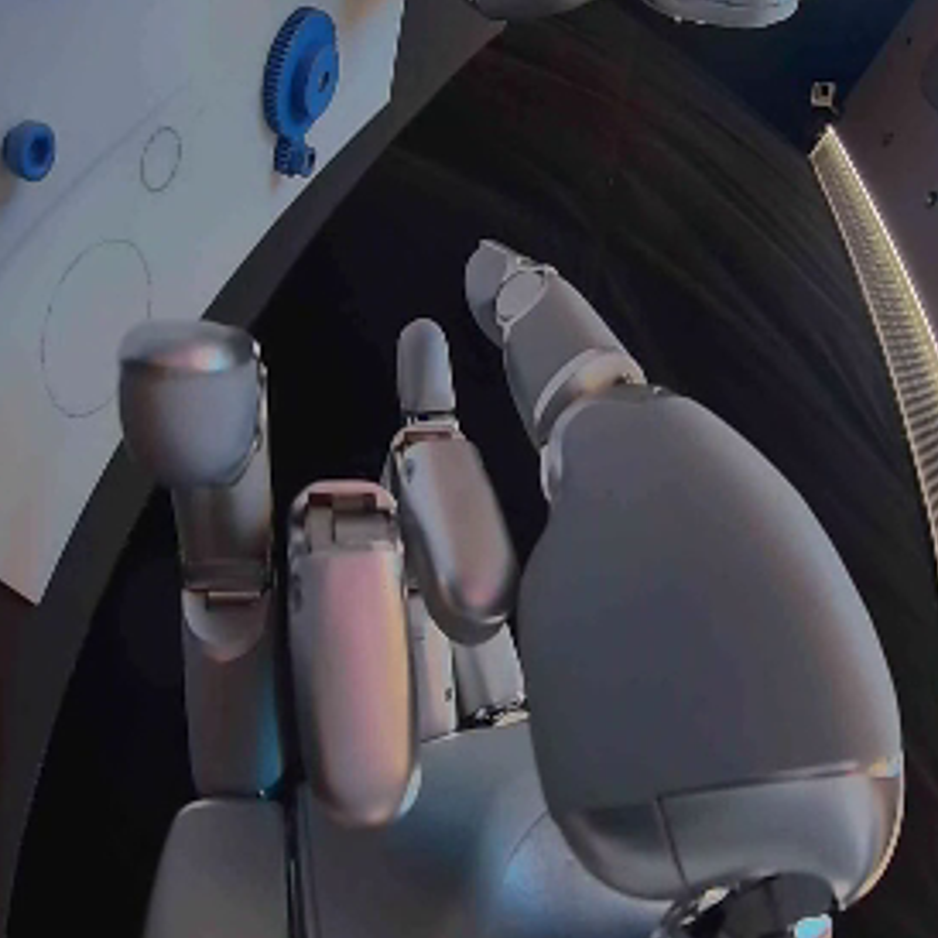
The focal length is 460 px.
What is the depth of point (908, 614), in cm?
94.3
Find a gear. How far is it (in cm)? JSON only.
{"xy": [299, 66], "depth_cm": 19.0}
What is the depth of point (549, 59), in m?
1.401
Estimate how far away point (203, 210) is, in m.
0.182
